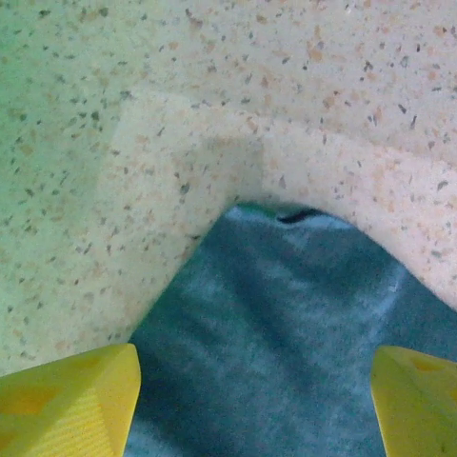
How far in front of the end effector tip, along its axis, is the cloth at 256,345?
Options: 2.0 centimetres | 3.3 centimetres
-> 3.3 centimetres
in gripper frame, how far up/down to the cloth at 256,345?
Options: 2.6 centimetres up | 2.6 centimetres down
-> 2.6 centimetres down
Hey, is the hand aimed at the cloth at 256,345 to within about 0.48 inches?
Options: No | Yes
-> No
